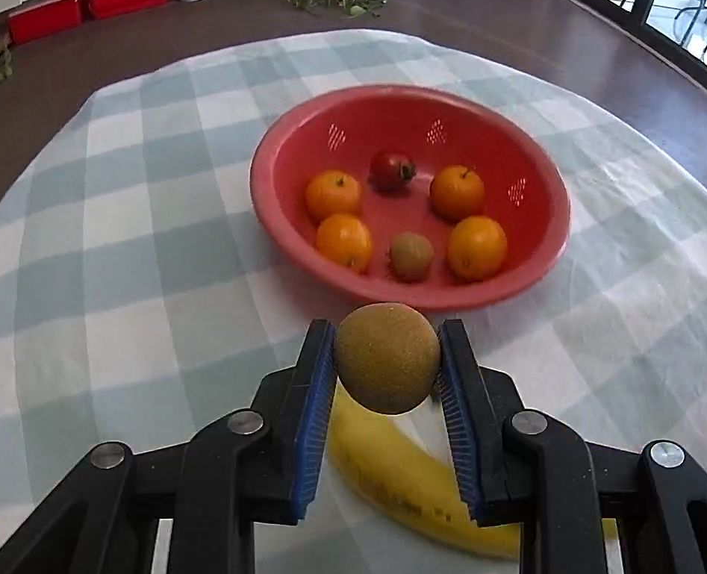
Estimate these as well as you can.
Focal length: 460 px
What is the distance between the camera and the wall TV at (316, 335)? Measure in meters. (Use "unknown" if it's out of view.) unknown
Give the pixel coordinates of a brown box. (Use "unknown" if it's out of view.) unknown
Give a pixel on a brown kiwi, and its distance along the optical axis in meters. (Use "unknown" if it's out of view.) (389, 371), 0.109 m
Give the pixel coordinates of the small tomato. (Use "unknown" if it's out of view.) (391, 171)
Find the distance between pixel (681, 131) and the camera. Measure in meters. Roughly 1.375 m.
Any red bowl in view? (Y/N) Y
